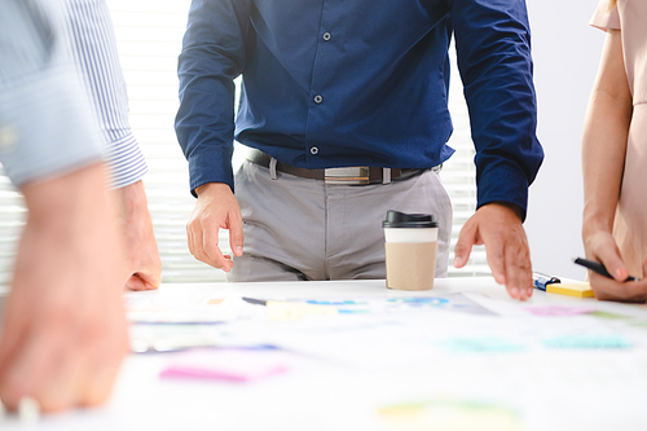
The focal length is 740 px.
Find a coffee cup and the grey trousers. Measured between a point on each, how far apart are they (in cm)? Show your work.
Coffee cup: at (410, 250), depth ≈ 117.5 cm
Grey trousers: at (328, 224), depth ≈ 149.6 cm
Difference in the image plane ≈ 13.4 cm
Depth difference = 149.6 - 117.5 = 32.1 cm
Total distance = sqrt(difference in the image plane^2 + depth difference^2) = sqrt(13.4^2 + 32.1^2) = 34.8 cm
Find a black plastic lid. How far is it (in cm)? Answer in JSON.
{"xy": [409, 220], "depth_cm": 115.3}
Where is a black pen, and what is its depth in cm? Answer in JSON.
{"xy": [599, 268], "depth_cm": 110.5}
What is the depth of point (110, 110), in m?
1.158
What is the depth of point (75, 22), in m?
1.082
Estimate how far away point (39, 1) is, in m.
0.694
